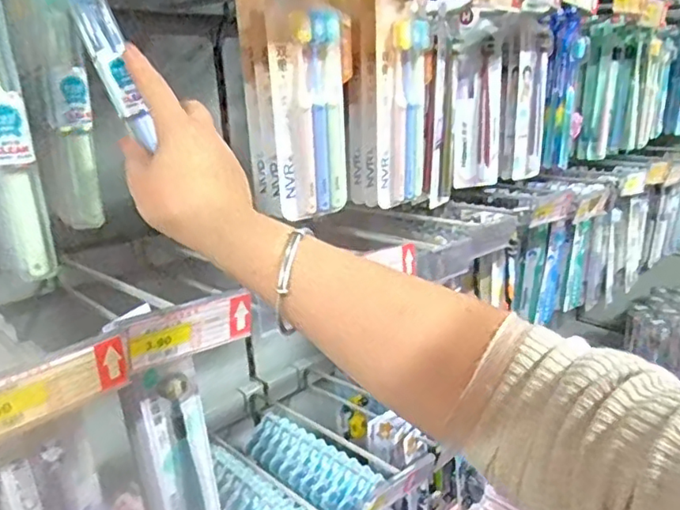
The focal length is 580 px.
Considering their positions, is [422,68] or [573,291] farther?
[573,291]

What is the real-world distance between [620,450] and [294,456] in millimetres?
687

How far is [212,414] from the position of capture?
36.48 inches

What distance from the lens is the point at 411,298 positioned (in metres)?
0.321

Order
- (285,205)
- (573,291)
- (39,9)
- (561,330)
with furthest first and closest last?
(561,330) → (573,291) → (285,205) → (39,9)

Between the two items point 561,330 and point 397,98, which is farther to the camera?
point 561,330

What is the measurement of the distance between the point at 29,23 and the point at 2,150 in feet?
0.404

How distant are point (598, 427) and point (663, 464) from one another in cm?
3.2

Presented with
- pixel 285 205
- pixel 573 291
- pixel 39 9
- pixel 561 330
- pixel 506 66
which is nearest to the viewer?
pixel 39 9

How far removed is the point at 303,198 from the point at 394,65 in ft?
0.543

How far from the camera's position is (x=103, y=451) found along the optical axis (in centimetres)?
76.3

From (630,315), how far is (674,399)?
1375mm

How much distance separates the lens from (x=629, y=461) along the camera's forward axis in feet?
0.728

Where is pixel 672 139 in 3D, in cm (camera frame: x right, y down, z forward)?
(81.1, -28.2, 133.0)

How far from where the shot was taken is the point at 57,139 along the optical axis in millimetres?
484

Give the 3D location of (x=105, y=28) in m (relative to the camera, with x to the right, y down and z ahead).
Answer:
(-0.163, -0.160, 0.449)

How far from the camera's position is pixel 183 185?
377 mm

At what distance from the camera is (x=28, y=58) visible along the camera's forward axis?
1.558ft

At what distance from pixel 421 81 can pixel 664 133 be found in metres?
0.963

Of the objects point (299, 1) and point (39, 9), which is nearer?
point (39, 9)

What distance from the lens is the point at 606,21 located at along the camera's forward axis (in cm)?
91.1

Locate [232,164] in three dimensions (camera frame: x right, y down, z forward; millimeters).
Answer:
(-71, -61, 417)

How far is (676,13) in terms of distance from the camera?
998 mm
